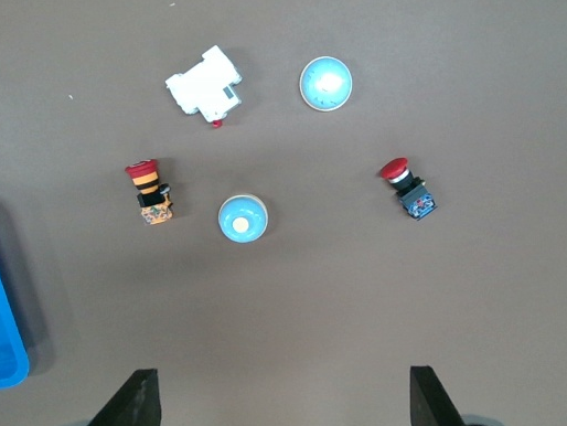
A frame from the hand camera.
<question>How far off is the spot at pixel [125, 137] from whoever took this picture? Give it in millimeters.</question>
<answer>550</answer>
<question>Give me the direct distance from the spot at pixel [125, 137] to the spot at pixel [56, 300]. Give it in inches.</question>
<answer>9.8</answer>
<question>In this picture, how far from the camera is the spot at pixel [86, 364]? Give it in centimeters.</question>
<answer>62.6</answer>
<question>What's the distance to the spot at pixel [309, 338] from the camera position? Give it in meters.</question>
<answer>0.612</answer>
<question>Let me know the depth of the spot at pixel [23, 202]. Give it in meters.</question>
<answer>0.571</answer>
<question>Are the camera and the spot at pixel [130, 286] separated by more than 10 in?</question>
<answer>Yes</answer>
